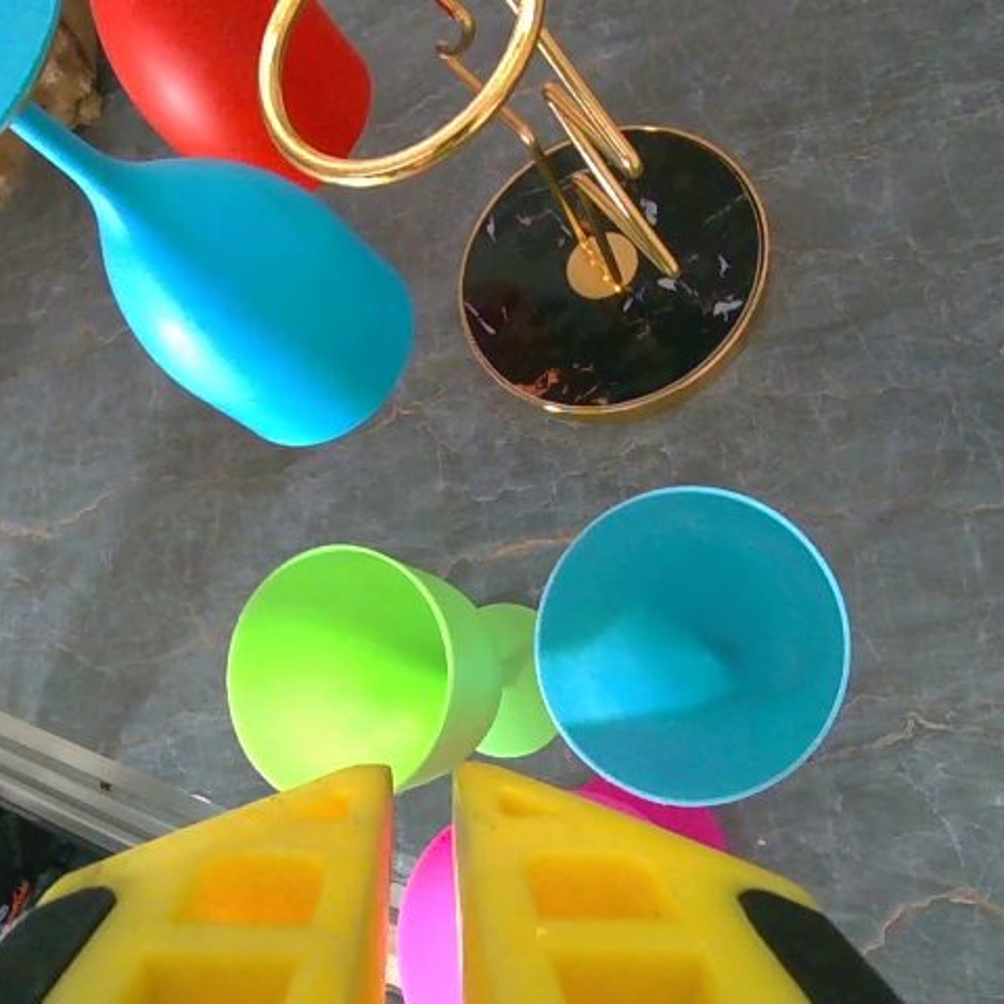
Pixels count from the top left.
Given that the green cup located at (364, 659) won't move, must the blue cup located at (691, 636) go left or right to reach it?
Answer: left
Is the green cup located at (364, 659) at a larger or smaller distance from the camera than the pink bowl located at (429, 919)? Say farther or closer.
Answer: farther
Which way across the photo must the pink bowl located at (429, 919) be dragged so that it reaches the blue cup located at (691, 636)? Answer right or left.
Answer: right
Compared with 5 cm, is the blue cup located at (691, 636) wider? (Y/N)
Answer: Y
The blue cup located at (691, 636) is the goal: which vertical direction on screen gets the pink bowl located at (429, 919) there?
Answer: up
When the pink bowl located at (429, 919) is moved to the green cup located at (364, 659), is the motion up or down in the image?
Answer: up
